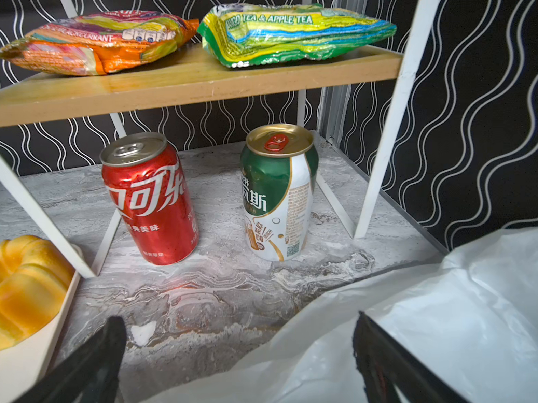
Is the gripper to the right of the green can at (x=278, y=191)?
no

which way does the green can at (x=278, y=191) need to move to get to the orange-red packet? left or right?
left

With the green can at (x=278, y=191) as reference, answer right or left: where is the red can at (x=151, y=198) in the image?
left

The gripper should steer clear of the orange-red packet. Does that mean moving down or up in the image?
down

